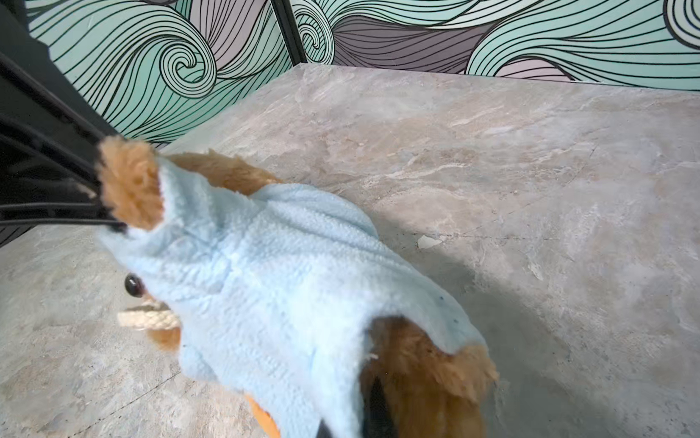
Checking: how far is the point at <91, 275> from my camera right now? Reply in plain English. About 0.353 m from the camera.
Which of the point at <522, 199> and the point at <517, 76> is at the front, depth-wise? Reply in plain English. Closer: the point at <522, 199>
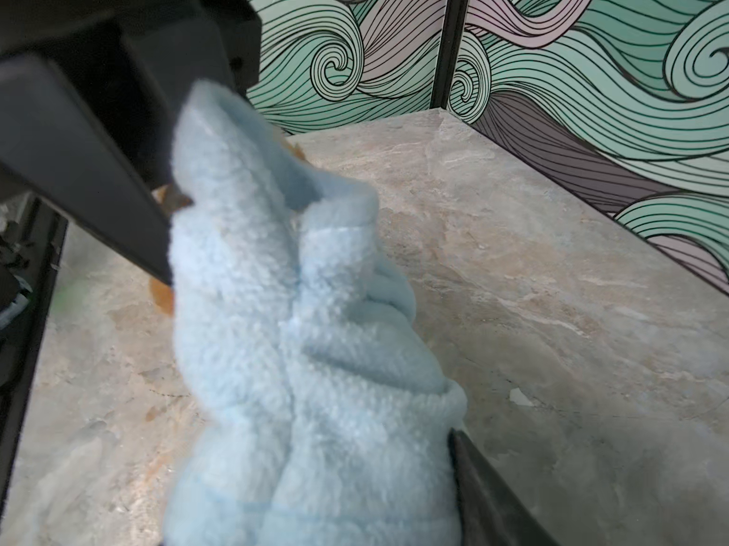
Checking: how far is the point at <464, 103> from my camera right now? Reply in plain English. About 0.719 m from the camera.
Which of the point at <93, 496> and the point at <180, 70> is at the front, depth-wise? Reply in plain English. Closer: the point at <180, 70>
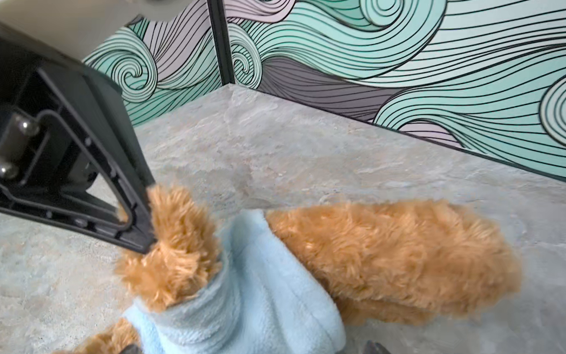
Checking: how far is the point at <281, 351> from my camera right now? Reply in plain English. About 0.138 m from the camera.
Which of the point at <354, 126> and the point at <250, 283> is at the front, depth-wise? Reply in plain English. Closer: the point at <250, 283>
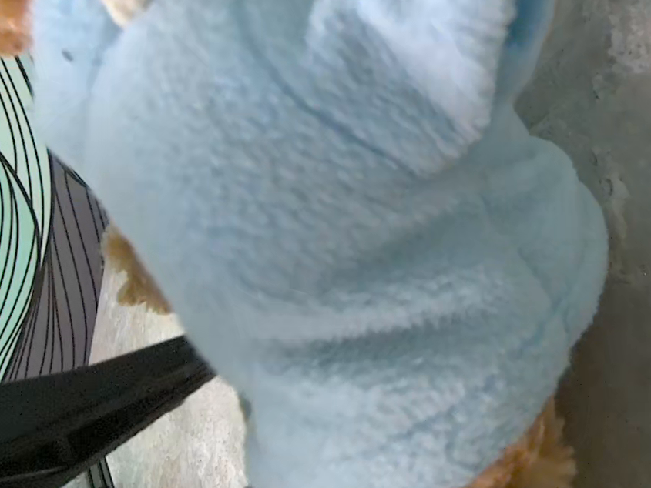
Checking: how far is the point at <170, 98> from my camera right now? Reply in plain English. About 0.075 m from the camera.
